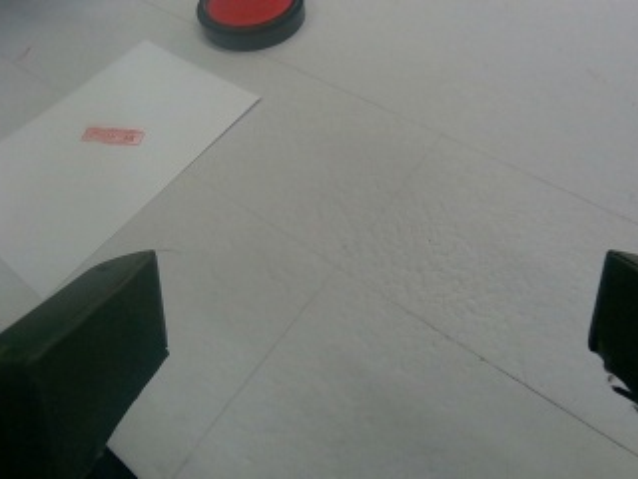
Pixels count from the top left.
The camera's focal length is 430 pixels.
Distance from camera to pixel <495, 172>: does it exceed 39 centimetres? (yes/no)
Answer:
No.
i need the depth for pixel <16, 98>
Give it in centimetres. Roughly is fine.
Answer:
Roughly 27 centimetres from the viewpoint.
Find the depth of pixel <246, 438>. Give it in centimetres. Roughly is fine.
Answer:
Approximately 16 centimetres.
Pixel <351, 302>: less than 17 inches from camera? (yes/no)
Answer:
Yes.
